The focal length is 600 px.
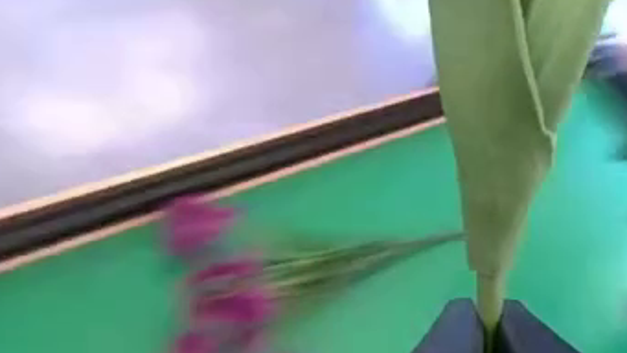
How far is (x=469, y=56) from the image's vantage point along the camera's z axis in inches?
3.37

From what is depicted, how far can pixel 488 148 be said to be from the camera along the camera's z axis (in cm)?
8.8

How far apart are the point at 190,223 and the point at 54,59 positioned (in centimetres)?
149.2

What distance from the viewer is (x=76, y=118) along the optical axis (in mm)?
1702

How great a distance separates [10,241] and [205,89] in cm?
150.0

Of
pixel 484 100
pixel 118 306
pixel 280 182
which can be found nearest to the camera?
pixel 484 100

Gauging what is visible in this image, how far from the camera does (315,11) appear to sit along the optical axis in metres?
2.296

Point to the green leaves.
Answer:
[480, 284]

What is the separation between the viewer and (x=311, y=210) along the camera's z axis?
0.535 meters

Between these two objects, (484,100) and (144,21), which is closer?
(484,100)

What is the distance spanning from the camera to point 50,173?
157.8 centimetres

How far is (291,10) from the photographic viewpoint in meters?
2.261

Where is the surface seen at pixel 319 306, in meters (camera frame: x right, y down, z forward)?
(0.006, 0.105, 0.480)

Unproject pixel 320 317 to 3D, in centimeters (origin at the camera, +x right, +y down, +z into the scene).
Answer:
(0.7, 11.3, 47.5)

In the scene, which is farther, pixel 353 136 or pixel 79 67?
pixel 79 67

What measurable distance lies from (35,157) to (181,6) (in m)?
0.757

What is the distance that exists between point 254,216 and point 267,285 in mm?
70

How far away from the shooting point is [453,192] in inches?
23.56
